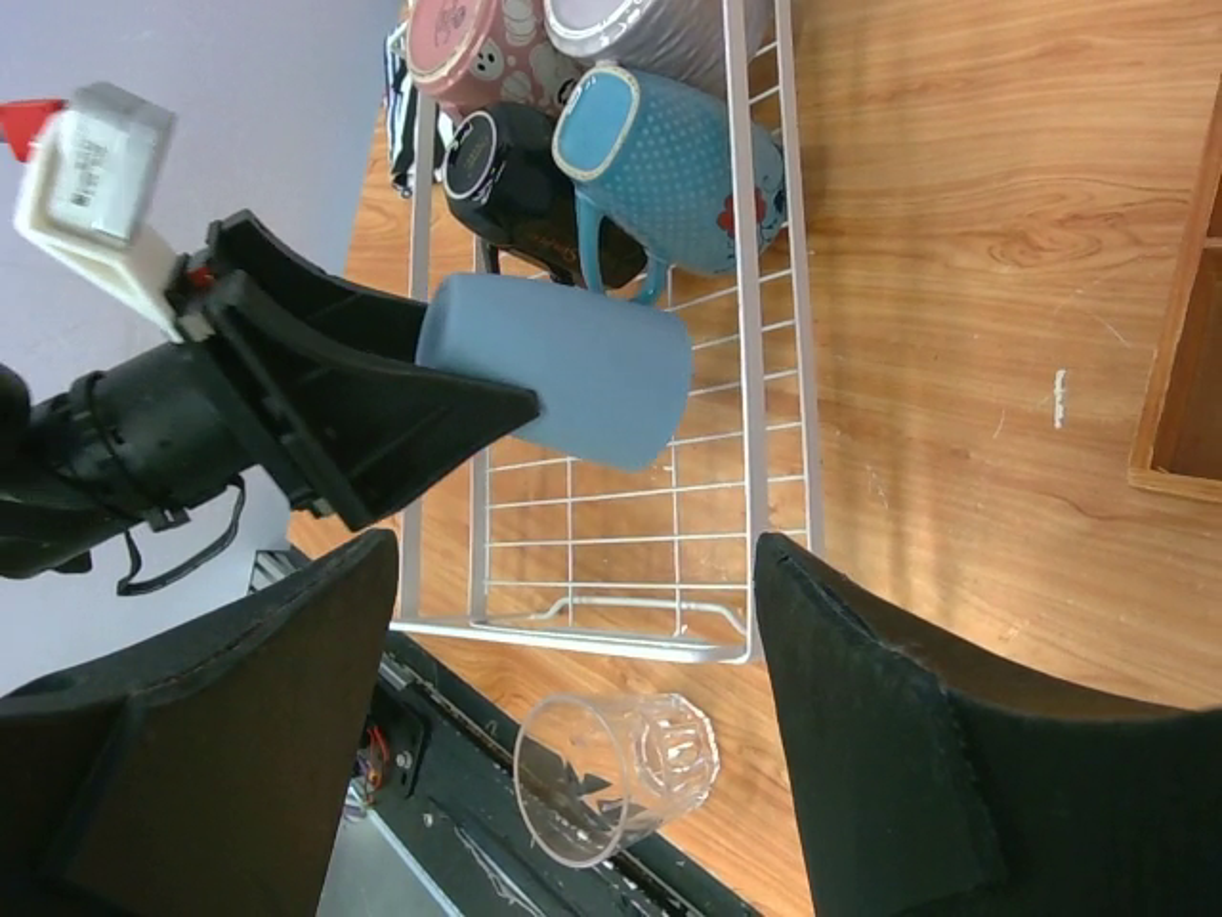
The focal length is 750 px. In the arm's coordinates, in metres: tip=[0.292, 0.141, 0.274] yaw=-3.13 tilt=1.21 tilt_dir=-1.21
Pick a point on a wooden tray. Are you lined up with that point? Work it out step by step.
Wooden tray: at (1177, 447)
Where the gripper would land if lowered straight down: (977, 583)
Gap right in the picture ≈ 0.082 m
Gap up in the picture ≈ 0.050 m
Picture right, in the arm's axes = (cos(yaw), sin(yaw)) = (cos(-3.13), sin(-3.13)) = (-1.000, -0.012)
Picture up, in the arm's axes = (-sin(yaw), cos(yaw)) = (0.012, -1.000)
Move = gap right × picture right + gap up × picture up = 0.082 × (-1.000, -0.012) + 0.050 × (0.012, -1.000) = (-0.081, -0.051) m
Target = tip + move = (0.292, 0.141) + (-0.081, -0.051) = (0.211, 0.090) m
Length of the move = √((-0.081)² + (-0.051)²) = 0.096 m
Lined up (within 0.02 m)? 0.096 ≥ 0.02, so no
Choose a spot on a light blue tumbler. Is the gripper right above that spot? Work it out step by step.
Light blue tumbler: at (604, 362)
Where the gripper would land if lowered straight down: (977, 583)
Gap right in the picture ≈ -0.091 m
Gap up in the picture ≈ 0.088 m
Picture right, in the arm's axes = (cos(yaw), sin(yaw)) = (cos(-3.13), sin(-3.13)) = (-1.000, -0.012)
Picture up, in the arm's axes = (-sin(yaw), cos(yaw)) = (0.012, -1.000)
Move = gap right × picture right + gap up × picture up = -0.091 × (-1.000, -0.012) + 0.088 × (0.012, -1.000) = (0.092, -0.087) m
Target = tip + move = (0.292, 0.141) + (0.092, -0.087) = (0.384, 0.054) m
Length of the move = √(0.092² + (-0.087)²) = 0.127 m
Lined up (within 0.02 m)? 0.127 ≥ 0.02, so no
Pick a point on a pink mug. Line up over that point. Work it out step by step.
Pink mug: at (478, 52)
Where the gripper would land if lowered straight down: (977, 583)
Gap right in the picture ≈ -0.177 m
Gap up in the picture ≈ 0.280 m
Picture right, in the arm's axes = (cos(yaw), sin(yaw)) = (cos(-3.13), sin(-3.13)) = (-1.000, -0.012)
Picture up, in the arm's axes = (-sin(yaw), cos(yaw)) = (0.012, -1.000)
Move = gap right × picture right + gap up × picture up = -0.177 × (-1.000, -0.012) + 0.280 × (0.012, -1.000) = (0.180, -0.278) m
Target = tip + move = (0.292, 0.141) + (0.180, -0.278) = (0.472, -0.137) m
Length of the move = √(0.180² + (-0.278)²) = 0.331 m
Lined up to begin with (within 0.02 m)? 0.331 ≥ 0.02, so no
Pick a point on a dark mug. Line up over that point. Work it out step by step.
Dark mug: at (506, 191)
Where the gripper would land if lowered straight down: (977, 583)
Gap right in the picture ≈ -0.162 m
Gap up in the picture ≈ 0.196 m
Picture right, in the arm's axes = (cos(yaw), sin(yaw)) = (cos(-3.13), sin(-3.13)) = (-1.000, -0.012)
Picture up, in the arm's axes = (-sin(yaw), cos(yaw)) = (0.012, -1.000)
Move = gap right × picture right + gap up × picture up = -0.162 × (-1.000, -0.012) + 0.196 × (0.012, -1.000) = (0.164, -0.194) m
Target = tip + move = (0.292, 0.141) + (0.164, -0.194) = (0.456, -0.053) m
Length of the move = √(0.164² + (-0.194)²) = 0.254 m
Lined up to begin with (within 0.02 m)? 0.254 ≥ 0.02, so no
